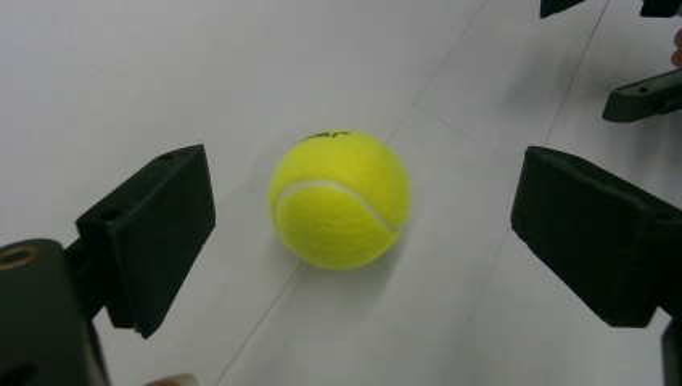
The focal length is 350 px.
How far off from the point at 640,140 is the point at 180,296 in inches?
12.98

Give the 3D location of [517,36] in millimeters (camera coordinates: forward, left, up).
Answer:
(296, -150, 134)

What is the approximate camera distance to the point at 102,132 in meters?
0.207

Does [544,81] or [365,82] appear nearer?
[365,82]

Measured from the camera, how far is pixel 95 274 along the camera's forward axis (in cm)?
6.4

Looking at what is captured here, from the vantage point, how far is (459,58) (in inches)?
10.82

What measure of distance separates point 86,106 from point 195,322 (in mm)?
150

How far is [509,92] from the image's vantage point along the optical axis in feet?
0.871

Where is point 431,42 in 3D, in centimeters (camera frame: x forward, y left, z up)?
(27.9, -7.3, 12.1)

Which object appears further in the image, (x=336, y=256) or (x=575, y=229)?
(x=336, y=256)

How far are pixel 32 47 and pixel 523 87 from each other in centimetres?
34.5

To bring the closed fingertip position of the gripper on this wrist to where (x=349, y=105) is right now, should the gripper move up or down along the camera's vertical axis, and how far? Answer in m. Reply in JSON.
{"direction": "up", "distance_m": 0.056}

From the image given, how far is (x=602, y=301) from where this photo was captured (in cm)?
7.0

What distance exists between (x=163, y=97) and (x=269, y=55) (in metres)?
0.078

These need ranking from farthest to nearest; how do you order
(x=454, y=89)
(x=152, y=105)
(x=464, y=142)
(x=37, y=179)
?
(x=454, y=89), (x=464, y=142), (x=152, y=105), (x=37, y=179)

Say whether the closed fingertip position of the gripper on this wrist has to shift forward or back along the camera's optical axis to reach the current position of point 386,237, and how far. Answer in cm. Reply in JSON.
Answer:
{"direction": "forward", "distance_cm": 4.6}

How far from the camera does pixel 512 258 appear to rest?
0.207 m

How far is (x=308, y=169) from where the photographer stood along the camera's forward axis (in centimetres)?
14.5

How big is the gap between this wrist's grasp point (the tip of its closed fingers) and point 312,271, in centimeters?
9.5

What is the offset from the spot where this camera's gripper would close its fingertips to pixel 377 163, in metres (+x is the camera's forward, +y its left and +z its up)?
(0.042, -0.011, 0.008)

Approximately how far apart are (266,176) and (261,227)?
0.107 feet

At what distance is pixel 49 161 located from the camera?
0.638 ft

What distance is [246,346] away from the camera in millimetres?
168

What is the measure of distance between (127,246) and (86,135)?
0.606 feet

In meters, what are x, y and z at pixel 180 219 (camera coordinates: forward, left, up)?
(0.080, 0.037, -0.006)

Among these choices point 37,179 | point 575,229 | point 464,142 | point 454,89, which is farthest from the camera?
point 454,89
